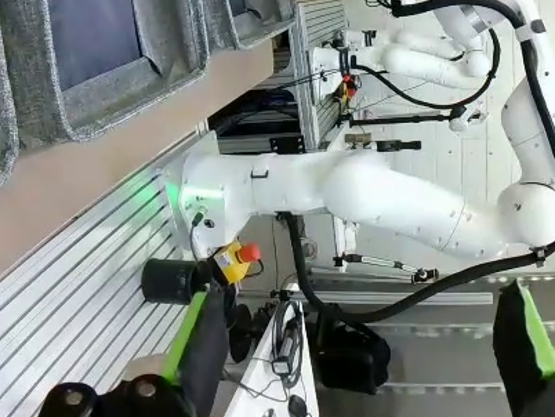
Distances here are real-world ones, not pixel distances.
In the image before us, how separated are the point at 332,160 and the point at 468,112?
72.83 inches

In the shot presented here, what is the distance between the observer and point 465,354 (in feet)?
11.121

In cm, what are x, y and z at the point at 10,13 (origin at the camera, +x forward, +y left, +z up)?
(33.0, 21.2, 14.5)

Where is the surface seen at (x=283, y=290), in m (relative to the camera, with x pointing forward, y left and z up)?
(1.252, -0.014, -0.207)

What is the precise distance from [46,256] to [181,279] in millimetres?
266

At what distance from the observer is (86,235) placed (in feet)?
2.366

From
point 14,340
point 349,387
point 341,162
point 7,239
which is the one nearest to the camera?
point 7,239

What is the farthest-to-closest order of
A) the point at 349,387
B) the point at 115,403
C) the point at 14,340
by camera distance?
the point at 349,387 > the point at 14,340 > the point at 115,403

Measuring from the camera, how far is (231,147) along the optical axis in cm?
214.7

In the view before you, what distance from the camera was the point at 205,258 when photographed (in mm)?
1033

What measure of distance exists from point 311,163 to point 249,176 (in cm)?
11.9

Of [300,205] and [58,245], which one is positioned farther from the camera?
[300,205]

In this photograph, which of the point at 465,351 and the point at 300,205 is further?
the point at 465,351

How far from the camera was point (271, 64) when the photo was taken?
1.050 m

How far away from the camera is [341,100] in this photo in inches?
91.90

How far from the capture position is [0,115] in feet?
0.976

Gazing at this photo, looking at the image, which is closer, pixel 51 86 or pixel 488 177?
pixel 51 86

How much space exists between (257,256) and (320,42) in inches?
54.14

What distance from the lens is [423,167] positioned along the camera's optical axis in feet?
12.215

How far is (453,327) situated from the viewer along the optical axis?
3684 millimetres

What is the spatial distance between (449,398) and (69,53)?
3.263m

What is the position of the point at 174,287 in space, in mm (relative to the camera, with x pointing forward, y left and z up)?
(847, 178, -138)

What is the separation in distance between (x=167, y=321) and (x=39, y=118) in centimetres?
63.0
